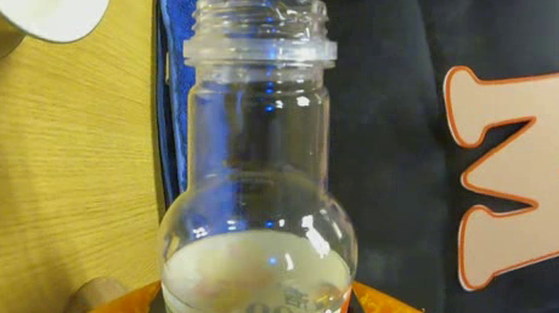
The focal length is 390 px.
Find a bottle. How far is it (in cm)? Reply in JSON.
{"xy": [258, 248], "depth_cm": 9.7}
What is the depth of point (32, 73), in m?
0.19
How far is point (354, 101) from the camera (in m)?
0.57
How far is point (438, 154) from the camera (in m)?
0.52
